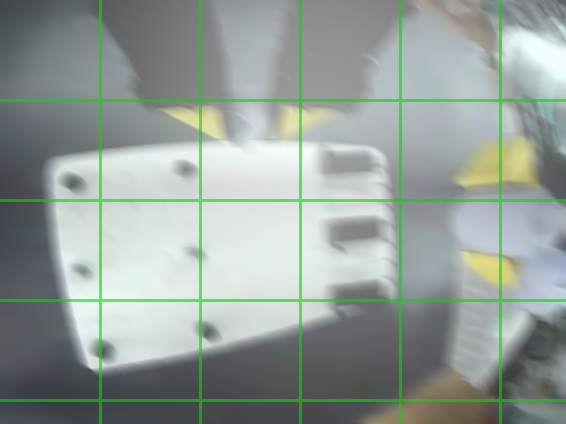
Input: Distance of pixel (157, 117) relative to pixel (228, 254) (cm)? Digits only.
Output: 11.7
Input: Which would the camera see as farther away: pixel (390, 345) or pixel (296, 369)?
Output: pixel (390, 345)
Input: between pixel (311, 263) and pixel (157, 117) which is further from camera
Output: pixel (311, 263)
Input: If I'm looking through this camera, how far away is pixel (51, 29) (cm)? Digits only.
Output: 14.9
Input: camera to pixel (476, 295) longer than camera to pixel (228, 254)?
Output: Yes
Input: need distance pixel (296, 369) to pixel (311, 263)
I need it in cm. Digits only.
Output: 10.3
